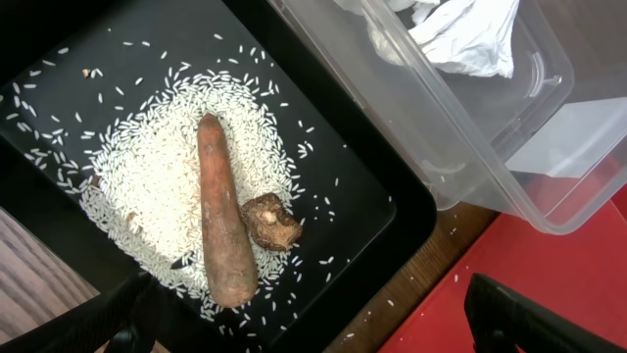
How far into the scene is the spot at [545, 253], counting from the camera, in centimetres? Number only.
Answer: 29.0
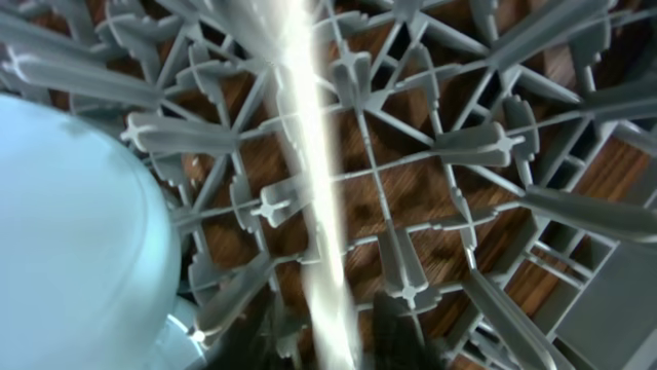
How far into the scene is the spot at [236, 108], counting from the camera, in centimetres? Number only.
Answer: 19.6
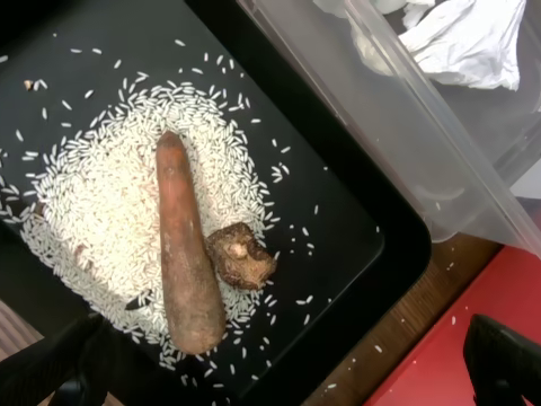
How far into the scene is the spot at [276, 355], counting from the camera, in centimetres? Number only.
Answer: 24.2
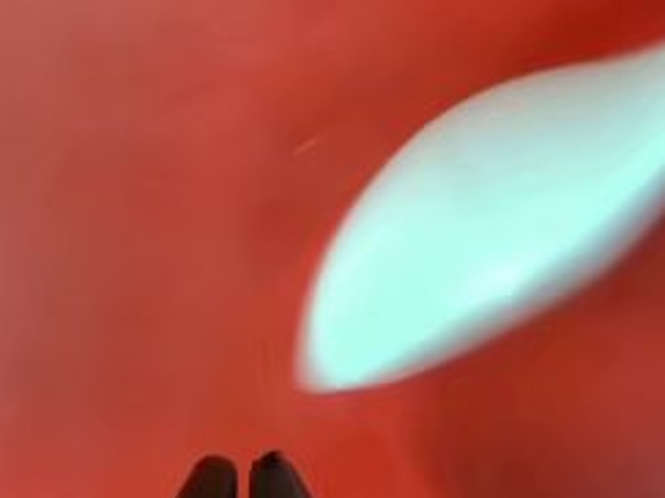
How far into the scene is the spot at [94, 272], counting from the camera, in centimetres? Number only.
Answer: 13.1
